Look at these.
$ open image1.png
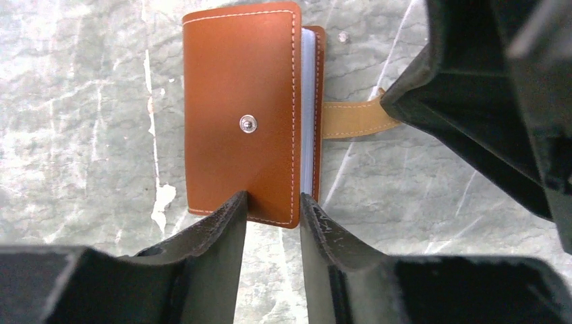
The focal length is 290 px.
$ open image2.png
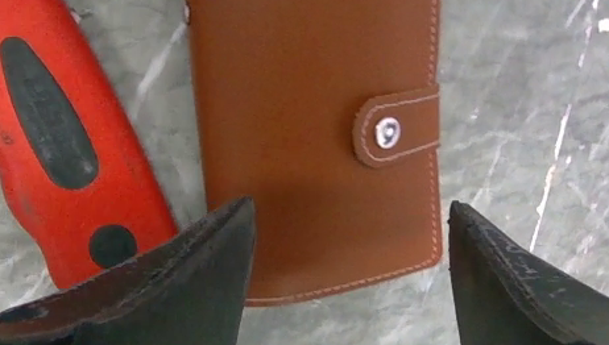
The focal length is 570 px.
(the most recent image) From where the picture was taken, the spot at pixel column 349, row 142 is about 17 cm away.
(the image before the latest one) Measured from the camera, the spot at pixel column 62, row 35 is 17 cm away.
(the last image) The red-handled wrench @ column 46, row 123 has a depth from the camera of 15 cm.
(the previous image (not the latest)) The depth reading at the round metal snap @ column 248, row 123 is 14 cm.
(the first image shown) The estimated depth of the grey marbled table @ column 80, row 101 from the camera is 18 cm.
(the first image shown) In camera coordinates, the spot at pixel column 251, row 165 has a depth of 15 cm.
